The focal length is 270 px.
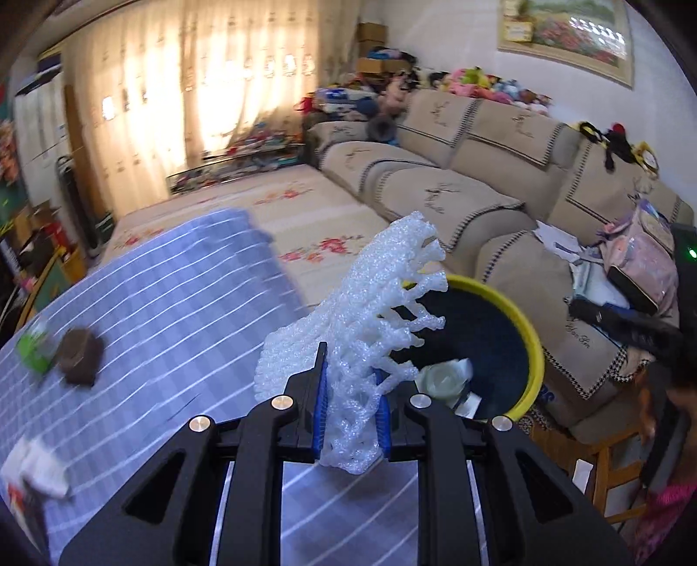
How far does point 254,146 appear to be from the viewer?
2.106 meters

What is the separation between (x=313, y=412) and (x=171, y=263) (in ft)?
1.028

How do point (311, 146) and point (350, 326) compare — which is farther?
point (311, 146)

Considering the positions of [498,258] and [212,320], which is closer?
[212,320]

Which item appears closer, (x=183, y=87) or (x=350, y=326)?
(x=350, y=326)

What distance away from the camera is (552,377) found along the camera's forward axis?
714 mm

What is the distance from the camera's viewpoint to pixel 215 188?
1901 mm

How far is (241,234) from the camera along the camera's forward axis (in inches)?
13.70

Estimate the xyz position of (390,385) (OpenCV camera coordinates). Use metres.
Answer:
(0.014, 0.033, 0.084)

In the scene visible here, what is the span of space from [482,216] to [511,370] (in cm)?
81.8

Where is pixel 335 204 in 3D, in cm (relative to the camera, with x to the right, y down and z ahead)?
(-7.1, -50.8, 160.9)

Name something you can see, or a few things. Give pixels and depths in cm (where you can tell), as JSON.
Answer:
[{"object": "beige sofa", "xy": [479, 173], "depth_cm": 135.6}, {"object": "yellow-rimmed dark bin", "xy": [529, 330], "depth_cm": 30.1}, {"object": "white foam net", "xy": [374, 330]}, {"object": "blue checked cloth", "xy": [174, 314], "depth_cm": 24.1}, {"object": "green bottle", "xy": [34, 348]}, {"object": "white tissue", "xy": [42, 466]}]

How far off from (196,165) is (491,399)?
2.733 m

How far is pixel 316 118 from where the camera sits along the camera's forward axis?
193.8 cm

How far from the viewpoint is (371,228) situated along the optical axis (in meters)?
1.389

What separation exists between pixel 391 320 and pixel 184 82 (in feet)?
9.058

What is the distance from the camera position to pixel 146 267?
27.7cm

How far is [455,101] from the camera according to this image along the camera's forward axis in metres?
1.423
